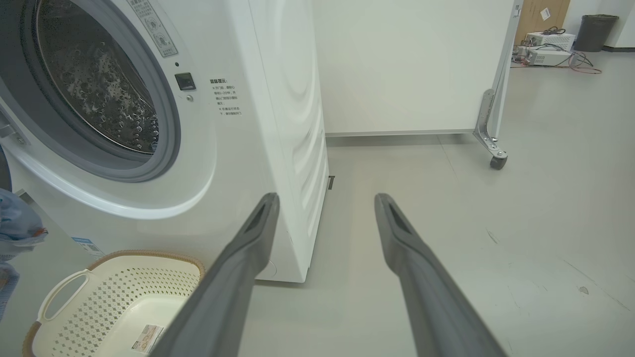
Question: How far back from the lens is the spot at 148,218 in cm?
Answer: about 49.0 cm

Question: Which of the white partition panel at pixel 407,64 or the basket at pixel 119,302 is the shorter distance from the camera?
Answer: the basket

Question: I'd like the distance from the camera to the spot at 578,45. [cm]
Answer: about 200.8 cm

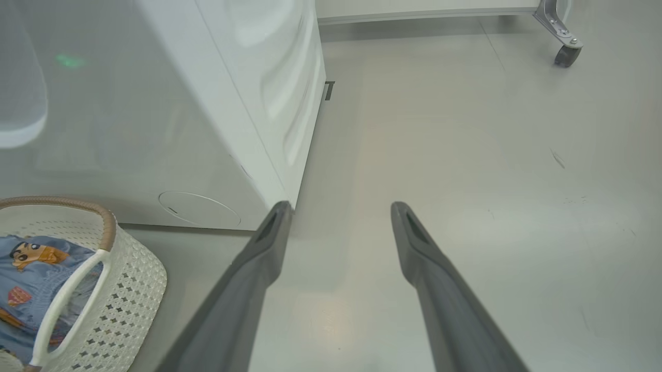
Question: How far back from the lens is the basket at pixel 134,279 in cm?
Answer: about 33.2 cm

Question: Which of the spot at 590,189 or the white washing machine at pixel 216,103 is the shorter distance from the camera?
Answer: the white washing machine at pixel 216,103

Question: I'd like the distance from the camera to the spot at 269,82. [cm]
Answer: about 33.5 cm

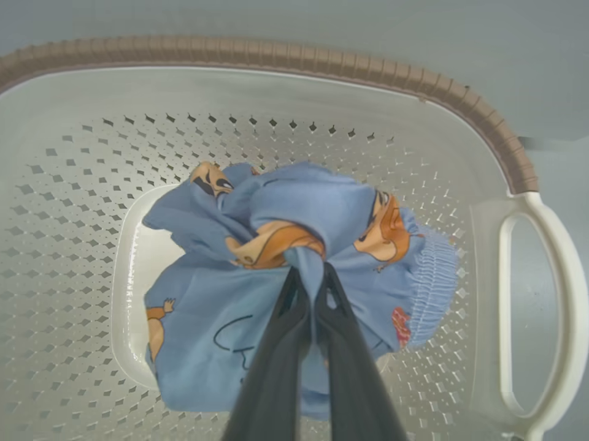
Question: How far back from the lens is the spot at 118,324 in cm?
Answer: about 23.0 cm

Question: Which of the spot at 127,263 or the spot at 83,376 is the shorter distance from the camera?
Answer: the spot at 83,376

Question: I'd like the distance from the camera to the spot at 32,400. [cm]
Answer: about 16.8 cm

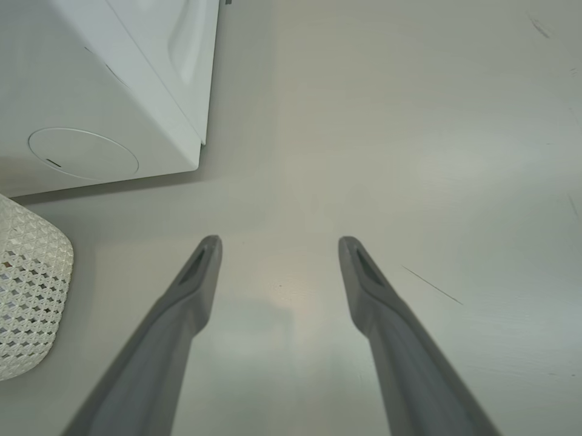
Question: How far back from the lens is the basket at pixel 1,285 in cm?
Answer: about 26.5 cm

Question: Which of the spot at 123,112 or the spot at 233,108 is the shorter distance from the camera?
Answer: the spot at 123,112

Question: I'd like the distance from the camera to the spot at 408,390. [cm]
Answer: about 6.3 cm

